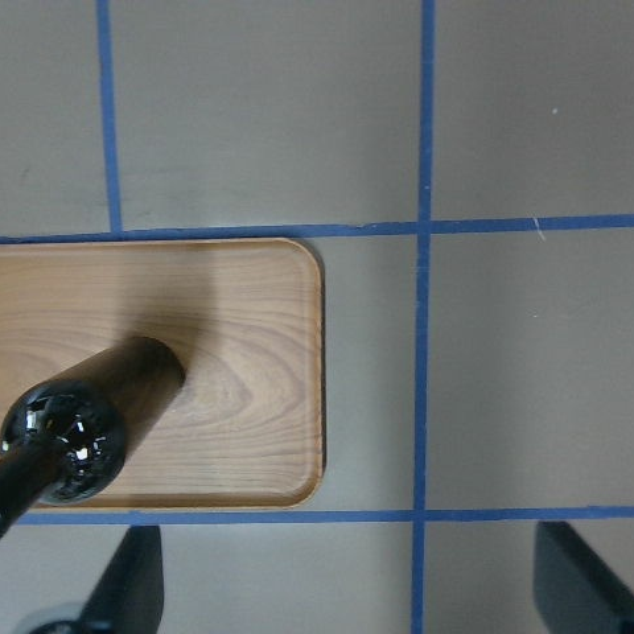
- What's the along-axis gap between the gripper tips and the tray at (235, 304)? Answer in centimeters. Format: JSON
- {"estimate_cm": 34.1}
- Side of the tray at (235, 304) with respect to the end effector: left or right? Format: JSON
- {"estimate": "left"}
